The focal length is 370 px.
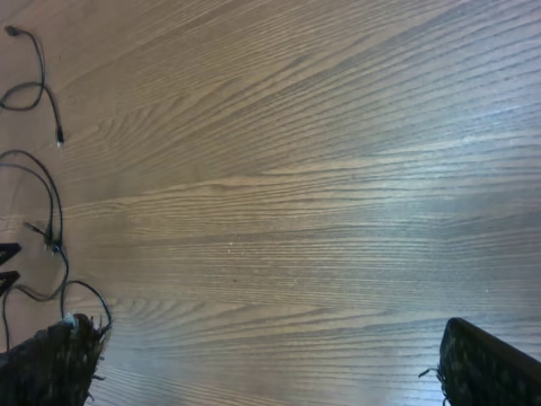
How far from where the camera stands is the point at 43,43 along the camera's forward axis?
0.647 m

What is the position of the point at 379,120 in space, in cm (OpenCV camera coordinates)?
(11.0, -8.4, 36.7)

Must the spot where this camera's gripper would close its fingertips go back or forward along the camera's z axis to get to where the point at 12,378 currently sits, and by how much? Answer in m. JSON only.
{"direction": "back", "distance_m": 0.031}

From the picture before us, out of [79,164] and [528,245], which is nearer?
[528,245]

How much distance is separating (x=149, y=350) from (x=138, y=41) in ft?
1.523

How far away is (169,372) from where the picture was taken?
0.549m

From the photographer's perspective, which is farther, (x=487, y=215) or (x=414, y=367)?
(x=414, y=367)

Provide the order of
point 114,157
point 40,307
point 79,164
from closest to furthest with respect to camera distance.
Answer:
point 114,157
point 79,164
point 40,307

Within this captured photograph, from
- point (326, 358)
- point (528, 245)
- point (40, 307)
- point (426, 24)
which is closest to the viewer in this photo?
point (528, 245)

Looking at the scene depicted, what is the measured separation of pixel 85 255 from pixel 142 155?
226mm

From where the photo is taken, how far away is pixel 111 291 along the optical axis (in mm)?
603

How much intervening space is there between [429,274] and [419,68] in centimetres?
19.9

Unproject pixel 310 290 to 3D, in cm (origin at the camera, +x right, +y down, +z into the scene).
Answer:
(4.6, 10.0, 42.1)

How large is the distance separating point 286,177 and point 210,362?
28.2cm

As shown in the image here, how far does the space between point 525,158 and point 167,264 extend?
450 mm

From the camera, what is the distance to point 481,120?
323 millimetres

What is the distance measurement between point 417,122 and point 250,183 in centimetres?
20.1

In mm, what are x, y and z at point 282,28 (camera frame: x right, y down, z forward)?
(14, -198, 413)

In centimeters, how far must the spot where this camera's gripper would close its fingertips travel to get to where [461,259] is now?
30.3

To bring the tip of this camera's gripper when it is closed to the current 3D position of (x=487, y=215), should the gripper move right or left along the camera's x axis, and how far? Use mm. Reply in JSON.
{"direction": "right", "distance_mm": 195}

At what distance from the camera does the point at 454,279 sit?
1.128 ft

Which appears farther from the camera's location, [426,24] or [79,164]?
[79,164]

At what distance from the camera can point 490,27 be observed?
0.313m

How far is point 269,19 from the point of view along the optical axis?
42.0 cm

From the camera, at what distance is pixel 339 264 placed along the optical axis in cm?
40.0

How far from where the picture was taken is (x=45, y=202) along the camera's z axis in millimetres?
678

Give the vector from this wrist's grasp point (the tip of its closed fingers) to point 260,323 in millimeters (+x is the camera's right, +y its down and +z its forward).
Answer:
(-13, 116, 364)
